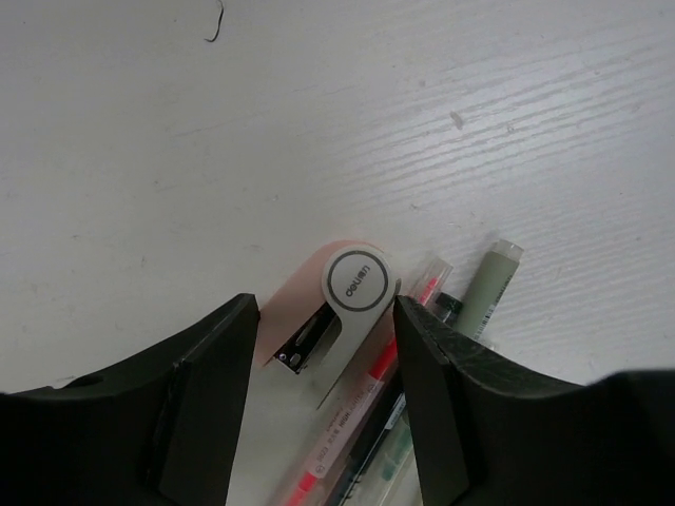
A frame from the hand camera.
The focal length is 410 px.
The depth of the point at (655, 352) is 15.6 centimetres.
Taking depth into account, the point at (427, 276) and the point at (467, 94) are 7.3 centimetres apart.
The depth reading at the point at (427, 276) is 16.3 centimetres.
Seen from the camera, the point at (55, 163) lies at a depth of 18.2 centimetres.
